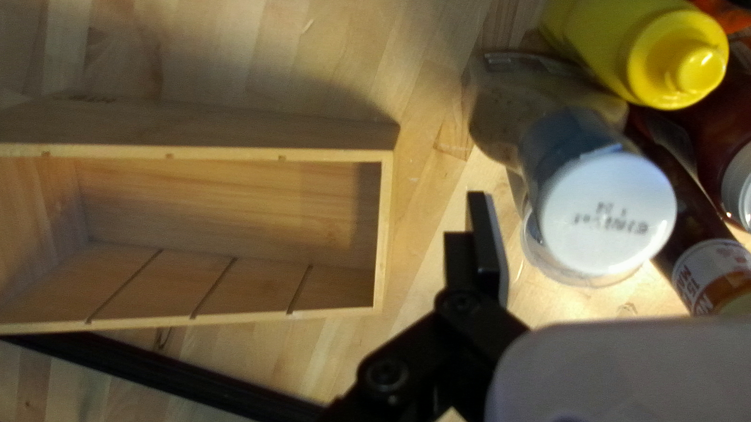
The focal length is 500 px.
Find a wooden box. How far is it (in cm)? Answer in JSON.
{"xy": [169, 215], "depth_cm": 39.0}
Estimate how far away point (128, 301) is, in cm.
34.1
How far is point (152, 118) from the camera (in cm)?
32.5
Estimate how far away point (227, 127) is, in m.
0.322
